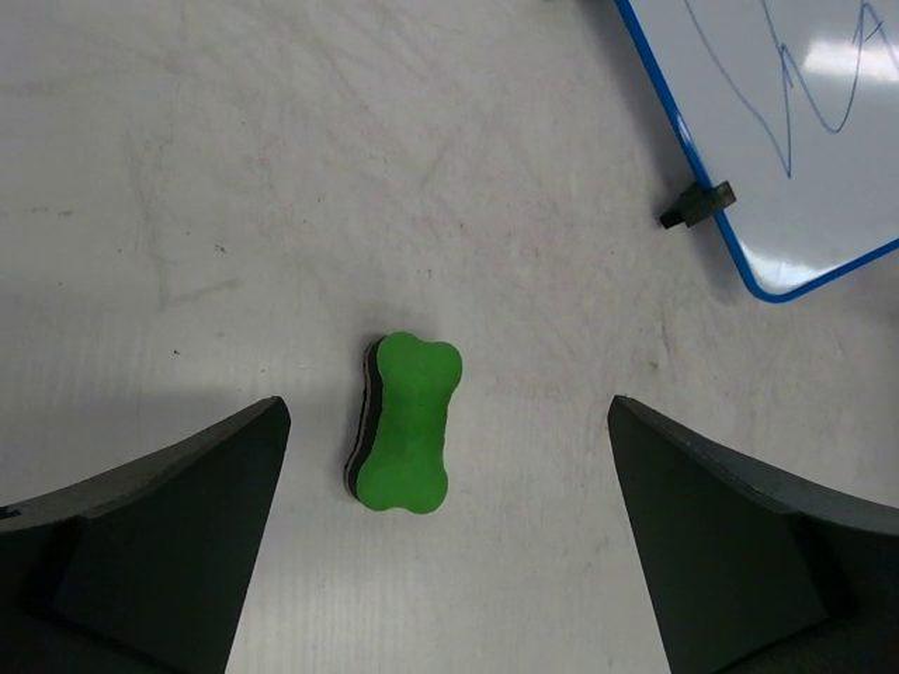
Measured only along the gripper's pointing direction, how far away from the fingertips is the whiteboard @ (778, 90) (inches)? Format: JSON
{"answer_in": 8.6}
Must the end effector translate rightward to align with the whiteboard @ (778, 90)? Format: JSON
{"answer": true}
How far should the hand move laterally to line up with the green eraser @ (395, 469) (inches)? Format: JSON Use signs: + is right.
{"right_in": -0.8}
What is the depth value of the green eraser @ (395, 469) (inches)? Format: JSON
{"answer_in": 8.6}
